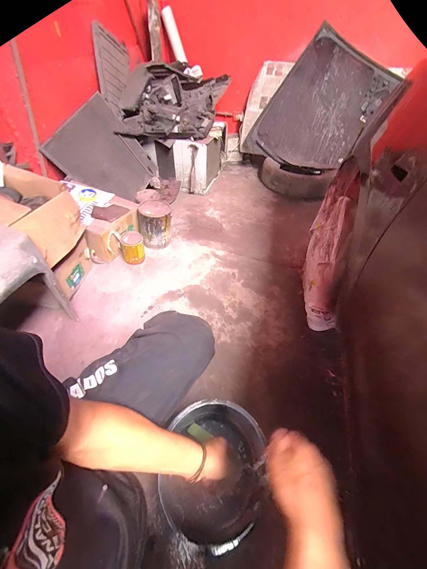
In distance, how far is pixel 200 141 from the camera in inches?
53.96

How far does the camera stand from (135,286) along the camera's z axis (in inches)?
43.47

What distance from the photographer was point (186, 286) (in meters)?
1.138

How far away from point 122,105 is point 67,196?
637mm

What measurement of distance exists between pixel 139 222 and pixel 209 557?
116.0cm

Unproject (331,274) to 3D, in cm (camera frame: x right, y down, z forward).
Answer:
(41.8, -3.7, 84.1)

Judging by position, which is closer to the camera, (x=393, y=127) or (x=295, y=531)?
(x=295, y=531)

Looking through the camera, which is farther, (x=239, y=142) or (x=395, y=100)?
(x=239, y=142)

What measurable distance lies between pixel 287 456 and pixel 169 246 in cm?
109.5

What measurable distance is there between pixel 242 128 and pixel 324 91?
0.512 meters

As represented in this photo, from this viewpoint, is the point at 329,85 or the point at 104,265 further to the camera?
the point at 329,85

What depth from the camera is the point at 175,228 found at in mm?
1489

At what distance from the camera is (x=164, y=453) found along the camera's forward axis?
1.285 feet

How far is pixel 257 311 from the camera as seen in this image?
1.098 metres

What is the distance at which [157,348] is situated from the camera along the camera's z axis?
0.420 meters

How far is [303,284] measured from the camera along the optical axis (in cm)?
116.8

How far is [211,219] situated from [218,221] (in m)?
0.050

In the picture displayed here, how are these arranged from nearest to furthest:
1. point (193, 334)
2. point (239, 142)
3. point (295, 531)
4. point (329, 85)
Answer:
point (295, 531)
point (193, 334)
point (329, 85)
point (239, 142)

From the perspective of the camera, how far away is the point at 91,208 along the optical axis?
107.9 cm

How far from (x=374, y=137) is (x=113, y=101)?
108.3 cm

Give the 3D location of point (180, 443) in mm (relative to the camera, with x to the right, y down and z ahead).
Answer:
(-58, 281, 419)

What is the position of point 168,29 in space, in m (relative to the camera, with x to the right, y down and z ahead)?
(-0.215, -1.226, 1.142)

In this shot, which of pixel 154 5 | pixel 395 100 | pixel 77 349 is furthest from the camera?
pixel 154 5
